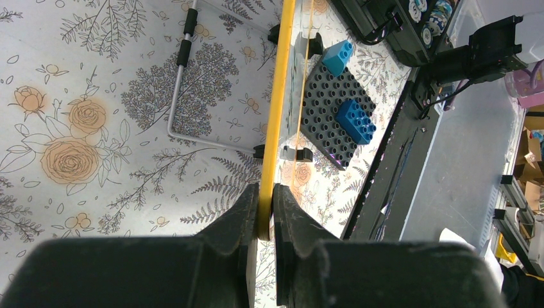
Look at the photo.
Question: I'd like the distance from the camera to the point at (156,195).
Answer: 10.6 in.

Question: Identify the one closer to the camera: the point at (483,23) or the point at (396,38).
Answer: The point at (396,38).

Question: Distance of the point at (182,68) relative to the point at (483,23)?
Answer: 32.8 in.

